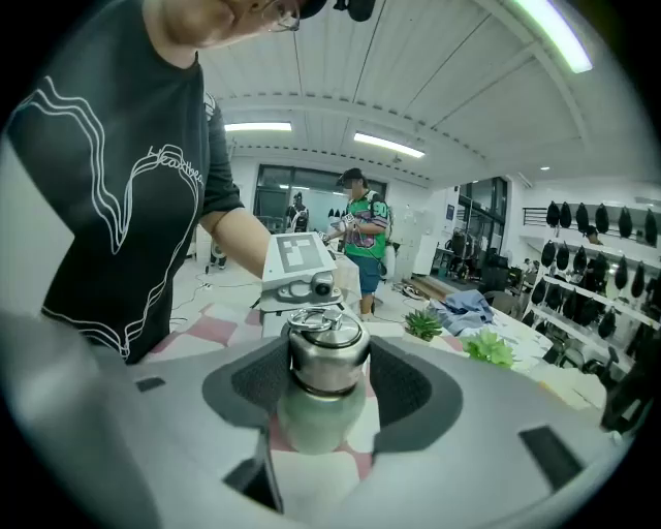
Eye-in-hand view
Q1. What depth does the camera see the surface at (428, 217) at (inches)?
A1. 145.8 in

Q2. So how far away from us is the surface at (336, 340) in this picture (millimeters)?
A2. 97 mm

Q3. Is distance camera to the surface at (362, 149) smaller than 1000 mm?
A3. No

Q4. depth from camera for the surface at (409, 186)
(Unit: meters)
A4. 3.680 m

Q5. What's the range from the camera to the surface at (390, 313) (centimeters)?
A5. 209.2 cm

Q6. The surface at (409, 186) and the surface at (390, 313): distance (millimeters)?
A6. 3435 mm

